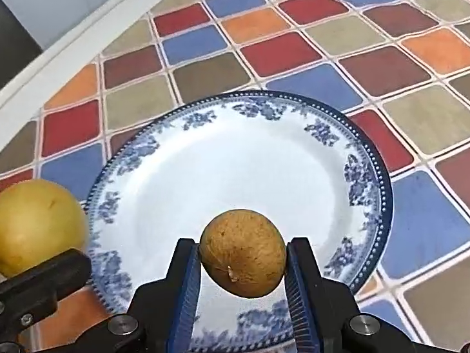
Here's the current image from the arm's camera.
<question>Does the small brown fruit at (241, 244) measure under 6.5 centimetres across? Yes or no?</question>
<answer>Yes</answer>
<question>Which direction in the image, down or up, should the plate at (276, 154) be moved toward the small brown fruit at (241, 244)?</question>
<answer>Down</answer>
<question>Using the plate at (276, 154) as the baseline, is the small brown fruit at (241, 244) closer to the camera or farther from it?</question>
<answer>Closer</answer>
